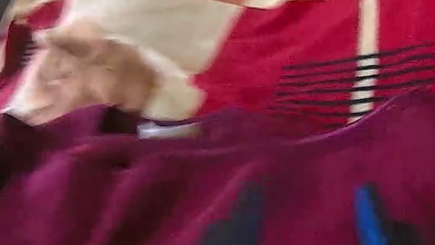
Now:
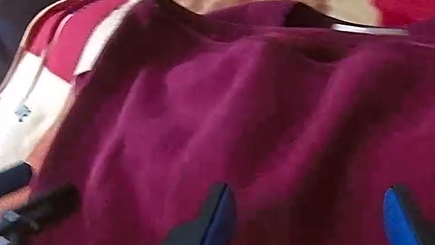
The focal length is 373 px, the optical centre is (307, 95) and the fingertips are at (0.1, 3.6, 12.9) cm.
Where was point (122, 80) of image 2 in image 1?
out of view
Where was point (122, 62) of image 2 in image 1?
out of view
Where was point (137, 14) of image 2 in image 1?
out of view
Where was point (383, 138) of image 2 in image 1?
out of view
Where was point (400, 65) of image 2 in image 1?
[163, 180]
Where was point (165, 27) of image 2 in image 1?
[15, 143]
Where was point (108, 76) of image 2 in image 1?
out of view
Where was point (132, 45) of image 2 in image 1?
out of view
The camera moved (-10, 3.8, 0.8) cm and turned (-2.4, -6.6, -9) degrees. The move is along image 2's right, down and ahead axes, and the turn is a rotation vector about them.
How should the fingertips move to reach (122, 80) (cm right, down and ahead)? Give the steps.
Same point in image 1: out of view, so can't triangulate
Estimated depth ~ 22.2 cm
Right of the camera ~ -12.1 cm
Down from the camera ~ -0.9 cm
Offset = (right, down, depth) - fingertips = (-12.1, -0.9, 22.2) - (0.1, 3.6, 12.9) = (-12.2, -4.5, 9.3) cm
Between the fingers? no
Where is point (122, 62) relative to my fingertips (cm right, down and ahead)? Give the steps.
Same point in image 1: out of view, so can't triangulate
Estimated depth ~ 22.5 cm
Right of the camera ~ -12.3 cm
Down from the camera ~ -2.2 cm
Offset = (right, down, depth) - fingertips = (-12.3, -2.2, 22.5) - (0.1, 3.6, 12.9) = (-12.4, -5.8, 9.6) cm
Between the fingers? no
